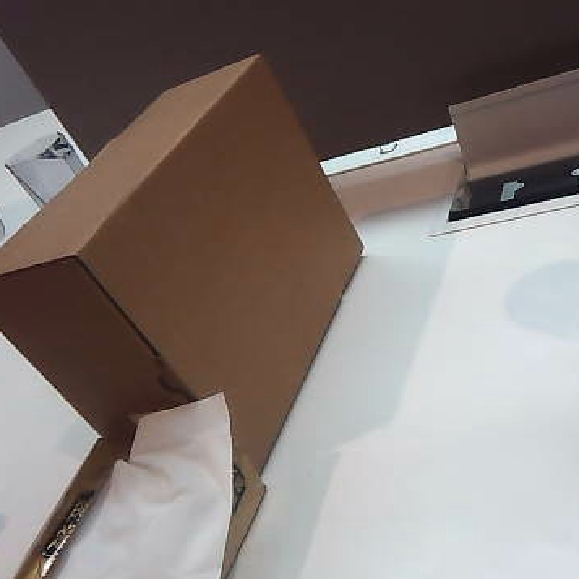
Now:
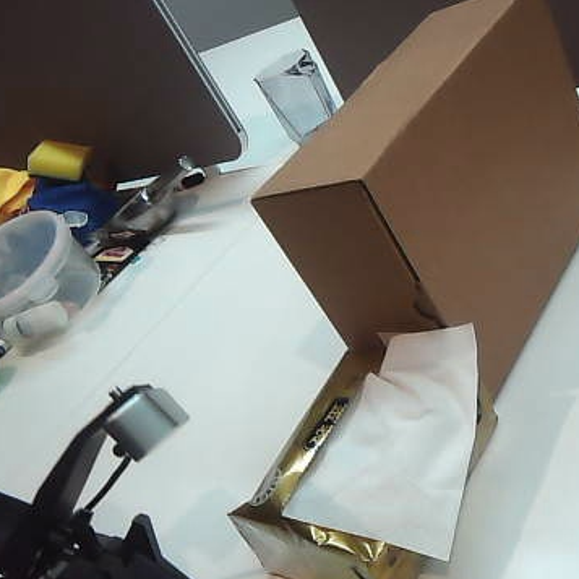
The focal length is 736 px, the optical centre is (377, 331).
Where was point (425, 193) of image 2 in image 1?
[156, 265]
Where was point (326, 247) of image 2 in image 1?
[54, 329]
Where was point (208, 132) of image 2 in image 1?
out of view
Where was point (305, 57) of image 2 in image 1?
[60, 140]
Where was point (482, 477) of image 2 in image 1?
[250, 552]
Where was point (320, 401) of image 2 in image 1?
[64, 499]
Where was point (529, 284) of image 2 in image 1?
[288, 348]
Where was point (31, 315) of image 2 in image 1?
out of view
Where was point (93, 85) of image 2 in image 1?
out of view
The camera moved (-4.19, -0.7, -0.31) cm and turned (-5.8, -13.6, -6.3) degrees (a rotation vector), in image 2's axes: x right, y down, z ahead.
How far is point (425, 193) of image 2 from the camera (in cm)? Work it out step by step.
In image 1: (156, 265)
Lens distortion: small
With the camera's turn undone = (156, 265) rotated by (5.8, 13.6, 6.3) degrees = (347, 179)
Shift in x = 347 − 425 = -78 px
Pixels from centre = 347 − 377 = -30 px
Depth = (focal length × move right − pixels from centre × move ahead) ÷ shift = (736 × (-4.19) − (-30) × (-0.31)) ÷ (-78) = (-3083.84 − 9.3) ÷ (-78) = -3093.14 ÷ (-78) = 39.7 cm
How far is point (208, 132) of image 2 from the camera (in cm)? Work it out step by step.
In image 1: out of view, so can't triangulate
Depth ≈ 99.6 cm
